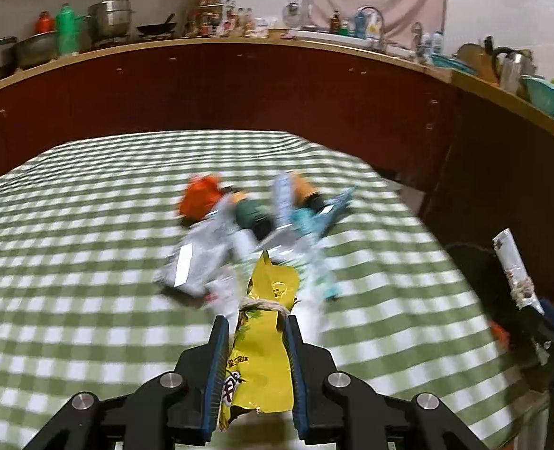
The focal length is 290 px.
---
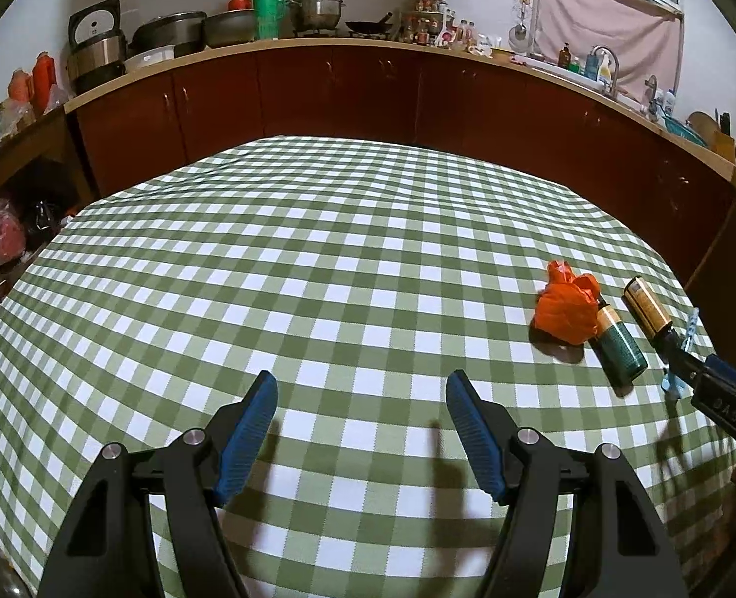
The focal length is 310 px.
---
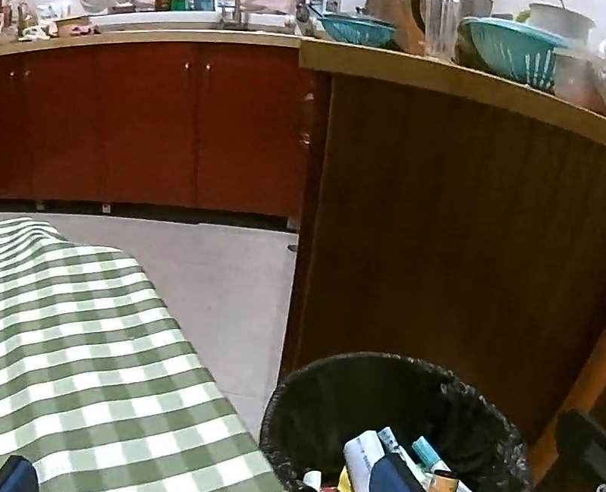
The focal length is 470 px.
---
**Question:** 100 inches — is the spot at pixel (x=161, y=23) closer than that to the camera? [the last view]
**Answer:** yep

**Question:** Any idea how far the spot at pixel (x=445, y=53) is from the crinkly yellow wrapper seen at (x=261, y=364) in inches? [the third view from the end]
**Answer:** 93.2

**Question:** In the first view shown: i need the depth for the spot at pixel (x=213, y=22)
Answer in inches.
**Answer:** 75.0

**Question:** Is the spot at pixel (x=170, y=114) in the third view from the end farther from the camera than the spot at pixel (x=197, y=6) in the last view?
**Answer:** nope

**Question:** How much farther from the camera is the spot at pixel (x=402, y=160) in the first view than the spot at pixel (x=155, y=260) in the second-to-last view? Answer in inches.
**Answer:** 59.5

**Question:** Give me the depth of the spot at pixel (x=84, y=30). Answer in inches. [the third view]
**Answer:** 63.9

